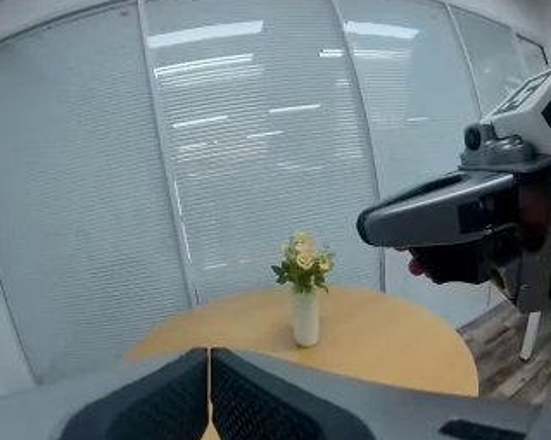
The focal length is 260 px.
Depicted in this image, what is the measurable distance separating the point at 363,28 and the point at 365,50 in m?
0.15

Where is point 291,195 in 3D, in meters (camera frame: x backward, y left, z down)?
(-1.310, -0.079, -0.119)

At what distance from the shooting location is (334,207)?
54.52 inches

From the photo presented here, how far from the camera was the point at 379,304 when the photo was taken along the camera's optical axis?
917 mm

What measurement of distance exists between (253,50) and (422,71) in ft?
3.58

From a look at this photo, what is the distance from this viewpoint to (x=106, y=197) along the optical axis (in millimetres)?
1051

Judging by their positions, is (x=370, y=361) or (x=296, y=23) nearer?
(x=370, y=361)

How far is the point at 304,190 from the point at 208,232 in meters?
0.52

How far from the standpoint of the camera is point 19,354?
3.013ft

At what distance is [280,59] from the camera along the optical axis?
1.24 m

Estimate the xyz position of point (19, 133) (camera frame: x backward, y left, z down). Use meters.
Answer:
(-0.874, 1.250, -0.460)

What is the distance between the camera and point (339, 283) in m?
1.44

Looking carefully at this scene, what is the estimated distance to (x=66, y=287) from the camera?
3.337ft

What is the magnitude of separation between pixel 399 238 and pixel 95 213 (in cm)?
127.0

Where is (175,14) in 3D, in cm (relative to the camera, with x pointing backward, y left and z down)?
(-105.9, 44.9, -106.3)

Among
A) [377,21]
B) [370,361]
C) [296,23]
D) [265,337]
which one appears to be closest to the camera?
[370,361]

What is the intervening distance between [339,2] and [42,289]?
2.32 m

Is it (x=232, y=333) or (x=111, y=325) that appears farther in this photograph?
(x=111, y=325)

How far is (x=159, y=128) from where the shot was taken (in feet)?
3.59

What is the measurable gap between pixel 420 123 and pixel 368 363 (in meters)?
1.45

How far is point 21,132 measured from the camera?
0.88m

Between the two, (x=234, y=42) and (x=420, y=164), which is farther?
(x=420, y=164)

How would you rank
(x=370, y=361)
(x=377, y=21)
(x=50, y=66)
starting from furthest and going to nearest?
(x=377, y=21)
(x=50, y=66)
(x=370, y=361)
